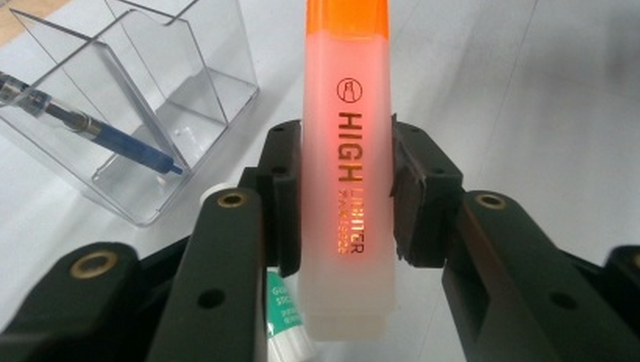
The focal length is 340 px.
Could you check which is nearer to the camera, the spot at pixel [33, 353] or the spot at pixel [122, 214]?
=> The spot at pixel [33, 353].
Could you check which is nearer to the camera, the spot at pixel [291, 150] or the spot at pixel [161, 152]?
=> The spot at pixel [291, 150].
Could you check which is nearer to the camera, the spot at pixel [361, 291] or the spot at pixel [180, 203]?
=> The spot at pixel [361, 291].
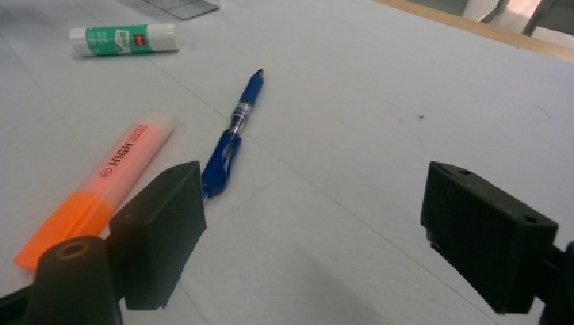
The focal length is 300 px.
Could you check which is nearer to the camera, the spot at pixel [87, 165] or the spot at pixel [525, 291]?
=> The spot at pixel [525, 291].
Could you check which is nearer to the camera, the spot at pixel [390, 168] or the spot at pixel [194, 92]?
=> The spot at pixel [390, 168].
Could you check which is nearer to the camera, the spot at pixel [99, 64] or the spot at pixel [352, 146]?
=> The spot at pixel [352, 146].
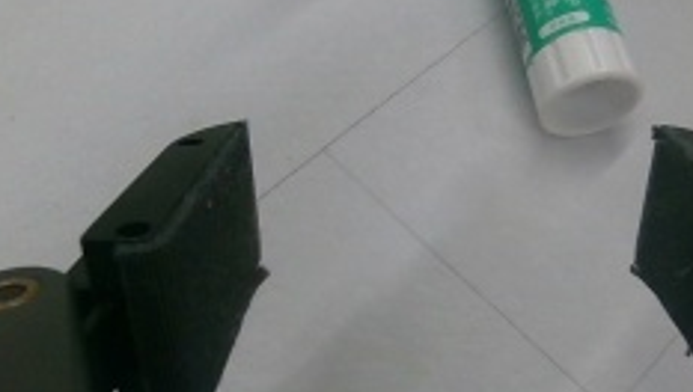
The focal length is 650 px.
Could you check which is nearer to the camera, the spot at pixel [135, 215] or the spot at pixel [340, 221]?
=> The spot at pixel [135, 215].
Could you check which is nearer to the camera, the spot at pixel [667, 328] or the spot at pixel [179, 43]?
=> The spot at pixel [667, 328].
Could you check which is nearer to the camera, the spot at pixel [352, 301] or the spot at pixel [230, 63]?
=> The spot at pixel [352, 301].
